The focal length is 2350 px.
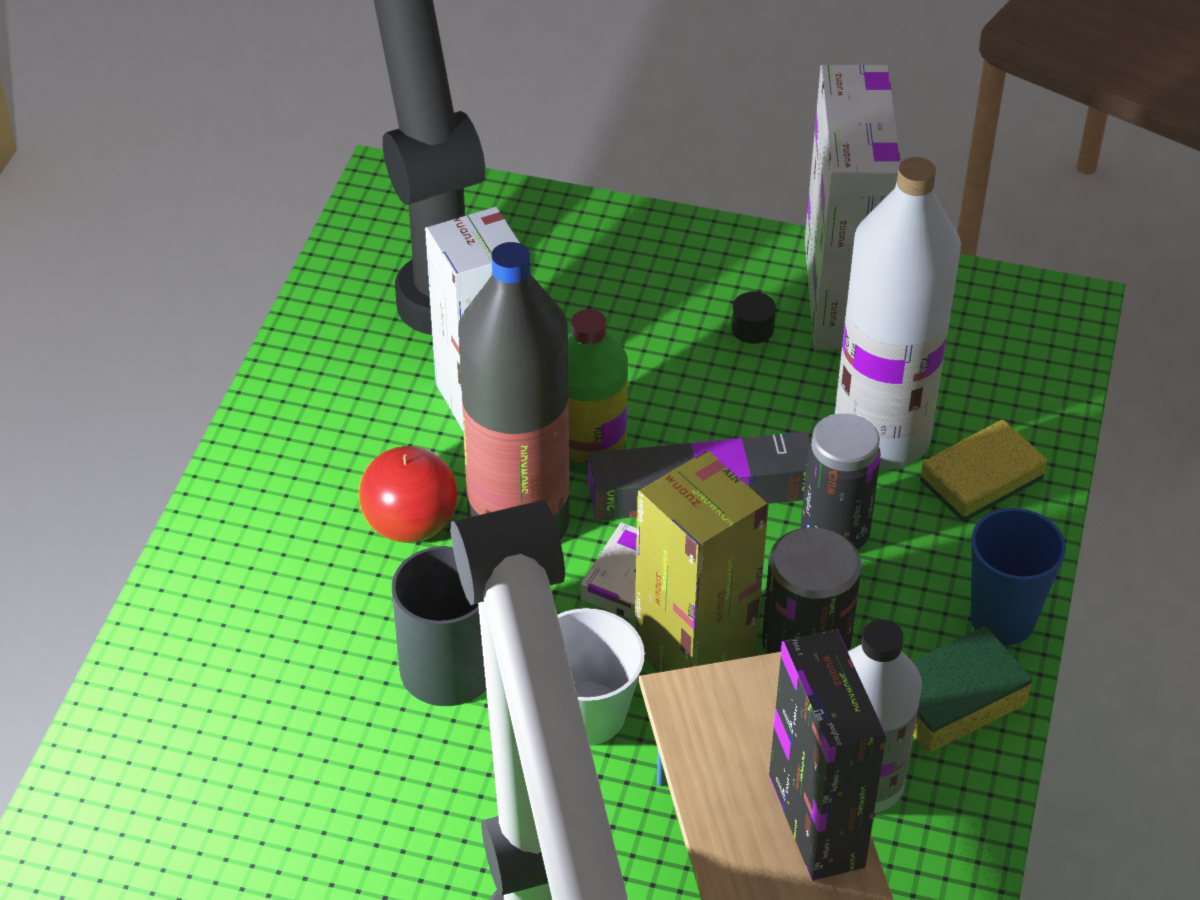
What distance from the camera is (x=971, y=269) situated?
2273 millimetres

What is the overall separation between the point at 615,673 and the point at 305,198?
151.3cm

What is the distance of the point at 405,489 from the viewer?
198.0 centimetres

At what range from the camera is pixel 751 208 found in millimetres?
3253

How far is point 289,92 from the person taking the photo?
342.1 centimetres

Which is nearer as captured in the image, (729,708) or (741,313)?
(729,708)

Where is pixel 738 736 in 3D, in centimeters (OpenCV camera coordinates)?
(10.4, 21.5, 176.7)

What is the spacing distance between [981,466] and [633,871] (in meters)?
0.51

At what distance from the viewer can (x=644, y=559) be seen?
186.0cm

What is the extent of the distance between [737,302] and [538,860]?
2.337 ft

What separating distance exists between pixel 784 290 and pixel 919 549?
33.9cm

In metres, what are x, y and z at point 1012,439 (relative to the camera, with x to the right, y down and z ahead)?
(0.365, -0.009, 2.085)

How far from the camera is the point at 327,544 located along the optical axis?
2.03 meters

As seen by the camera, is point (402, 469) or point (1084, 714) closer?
point (402, 469)

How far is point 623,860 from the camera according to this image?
1.82 meters

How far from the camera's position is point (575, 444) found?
81.23 inches

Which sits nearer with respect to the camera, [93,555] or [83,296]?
[93,555]
